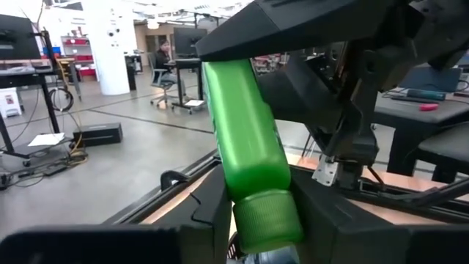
Quick check: width of the green bottle located at (249, 165)? Roughly is fine.
Answer:
approx. 23 millimetres
what length is the green bottle located at (249, 165)
Roughly is fine.
Answer:
approx. 76 millimetres
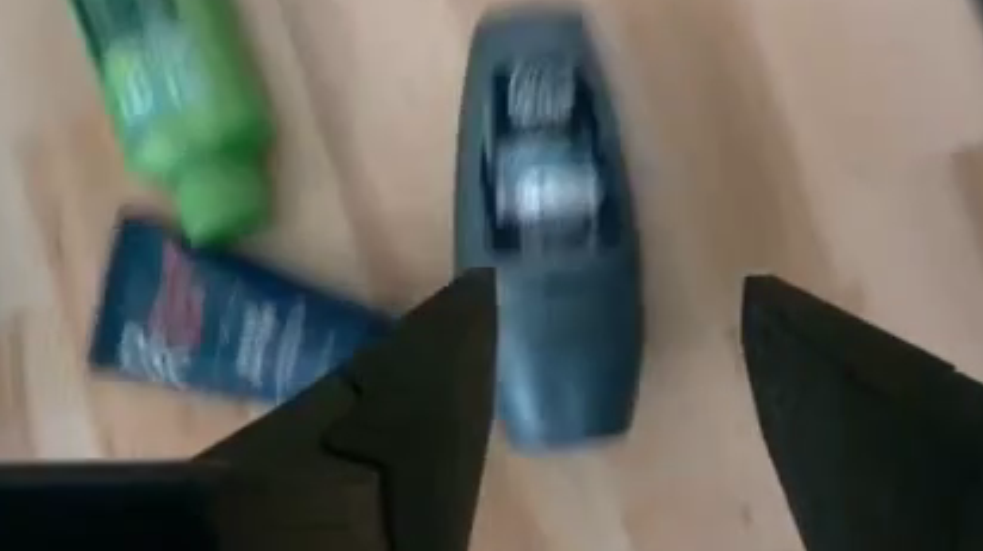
Quick check: width of the dark grey bottle located at (545, 249)? Roughly is fine.
Answer:
approx. 42 millimetres
what length is the dark grey bottle located at (545, 249)
Roughly is fine.
Answer:
approx. 110 millimetres
